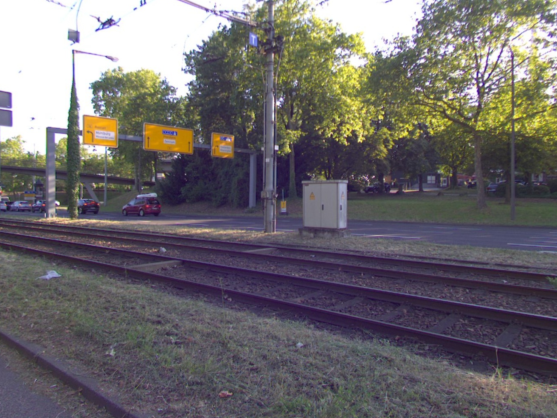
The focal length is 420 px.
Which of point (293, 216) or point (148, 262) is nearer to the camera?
point (148, 262)

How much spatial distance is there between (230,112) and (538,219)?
95.5ft

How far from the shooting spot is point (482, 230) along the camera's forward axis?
70.8 ft

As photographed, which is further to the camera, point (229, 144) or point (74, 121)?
point (229, 144)

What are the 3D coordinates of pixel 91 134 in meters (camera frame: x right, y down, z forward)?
(-12.80, -4.95, 28.27)

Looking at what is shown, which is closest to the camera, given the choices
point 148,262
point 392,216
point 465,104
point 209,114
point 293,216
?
point 148,262

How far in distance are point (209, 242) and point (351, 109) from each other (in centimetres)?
2362

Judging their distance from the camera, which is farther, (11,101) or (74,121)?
(74,121)

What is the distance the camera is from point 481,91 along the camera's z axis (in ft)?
90.1

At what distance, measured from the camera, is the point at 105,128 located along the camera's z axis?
28976 mm

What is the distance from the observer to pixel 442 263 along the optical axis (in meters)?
9.73

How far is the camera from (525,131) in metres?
30.1

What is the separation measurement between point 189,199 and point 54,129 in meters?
22.9

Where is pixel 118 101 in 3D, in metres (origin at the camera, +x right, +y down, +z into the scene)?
(-24.05, -15.71, 62.06)

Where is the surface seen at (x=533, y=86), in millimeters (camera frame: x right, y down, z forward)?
(15088, -7046, 25378)

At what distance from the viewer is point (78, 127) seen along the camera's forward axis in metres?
24.6

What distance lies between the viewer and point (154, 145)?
31.8 m

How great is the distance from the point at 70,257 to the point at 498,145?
3488 cm

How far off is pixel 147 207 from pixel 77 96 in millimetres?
14173

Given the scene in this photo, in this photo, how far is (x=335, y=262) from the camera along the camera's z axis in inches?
406

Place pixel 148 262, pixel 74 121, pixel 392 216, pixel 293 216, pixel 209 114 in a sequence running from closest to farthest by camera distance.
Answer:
pixel 148 262 < pixel 74 121 < pixel 392 216 < pixel 293 216 < pixel 209 114

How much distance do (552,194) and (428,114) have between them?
18.5 metres

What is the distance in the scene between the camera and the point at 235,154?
45.2 m
